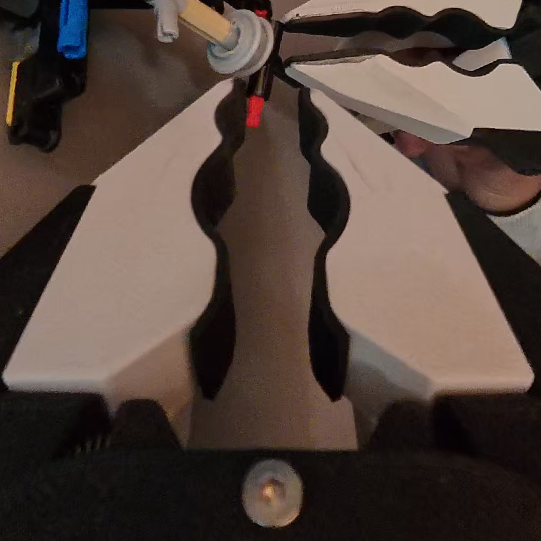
- pixel (130, 66) observed depth (centimetres): 15
- pixel (431, 463) observed depth (centimetres): 6
- pixel (147, 85) observed depth (centimetres): 15
- pixel (494, 357) observed depth (centimetres): 7
- pixel (38, 229) observed depth (centimetres): 9
